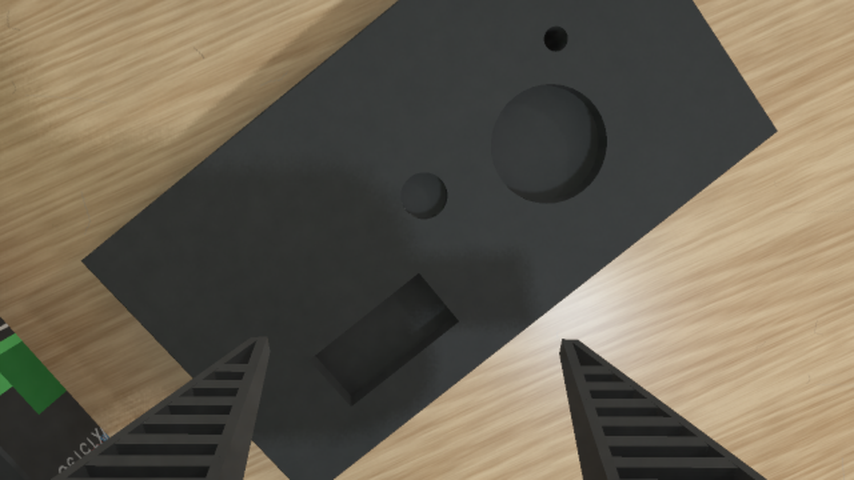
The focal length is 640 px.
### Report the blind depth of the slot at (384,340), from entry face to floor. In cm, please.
About 0.7 centimetres

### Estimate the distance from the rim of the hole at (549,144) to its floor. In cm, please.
About 0.7 centimetres

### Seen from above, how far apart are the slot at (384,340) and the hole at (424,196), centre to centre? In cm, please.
About 4.2 centimetres

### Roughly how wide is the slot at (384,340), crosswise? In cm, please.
About 1.8 centimetres

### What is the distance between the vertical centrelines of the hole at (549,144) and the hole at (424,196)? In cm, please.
About 3.7 centimetres

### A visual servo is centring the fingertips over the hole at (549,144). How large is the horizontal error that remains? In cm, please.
About 5.9 centimetres

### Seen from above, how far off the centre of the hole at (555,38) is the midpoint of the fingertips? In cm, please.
About 8.2 centimetres

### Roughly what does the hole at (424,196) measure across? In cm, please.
About 1.3 centimetres

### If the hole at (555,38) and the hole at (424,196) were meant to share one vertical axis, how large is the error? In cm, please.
About 5.4 centimetres

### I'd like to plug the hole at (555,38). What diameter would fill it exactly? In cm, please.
About 0.6 centimetres

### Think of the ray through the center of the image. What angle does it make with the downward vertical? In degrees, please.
About 11°

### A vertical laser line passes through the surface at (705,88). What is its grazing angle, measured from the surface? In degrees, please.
About 90°

